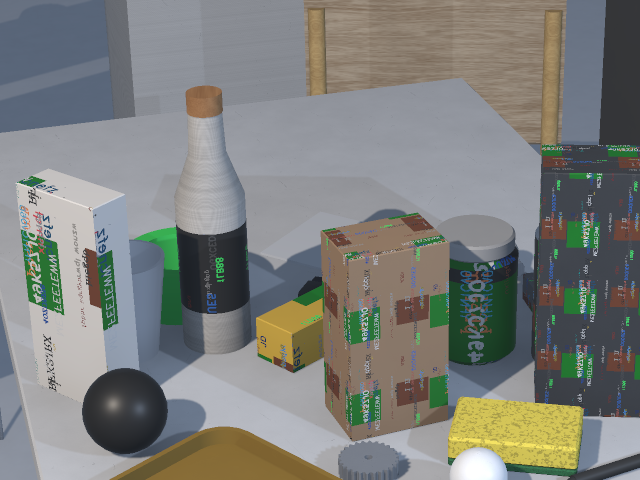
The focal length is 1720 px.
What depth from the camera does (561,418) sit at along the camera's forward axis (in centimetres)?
133.0

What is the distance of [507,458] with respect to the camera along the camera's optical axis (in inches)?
51.41

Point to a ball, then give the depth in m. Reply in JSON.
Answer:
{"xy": [124, 411], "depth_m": 1.308}

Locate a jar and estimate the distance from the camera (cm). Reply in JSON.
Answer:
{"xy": [481, 288], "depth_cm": 142.0}

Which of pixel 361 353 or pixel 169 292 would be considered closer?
pixel 361 353

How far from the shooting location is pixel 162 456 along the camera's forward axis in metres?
1.31

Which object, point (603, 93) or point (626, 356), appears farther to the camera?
point (603, 93)

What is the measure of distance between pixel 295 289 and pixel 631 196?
0.40 metres

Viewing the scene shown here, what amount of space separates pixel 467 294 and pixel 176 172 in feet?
1.71

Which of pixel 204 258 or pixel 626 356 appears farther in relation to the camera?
pixel 204 258

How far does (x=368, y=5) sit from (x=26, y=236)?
1460 millimetres

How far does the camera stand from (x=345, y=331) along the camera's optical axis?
1.32 metres

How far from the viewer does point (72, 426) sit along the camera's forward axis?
1.39 meters

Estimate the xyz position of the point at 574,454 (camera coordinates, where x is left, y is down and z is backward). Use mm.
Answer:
(-192, 161, -1292)

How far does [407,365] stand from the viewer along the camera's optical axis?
134.3 cm

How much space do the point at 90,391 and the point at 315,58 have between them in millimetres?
1533

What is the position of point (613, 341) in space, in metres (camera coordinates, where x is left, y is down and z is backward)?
(-0.230, 0.080, -1.348)

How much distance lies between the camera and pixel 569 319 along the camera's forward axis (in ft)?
4.41

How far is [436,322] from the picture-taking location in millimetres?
1337
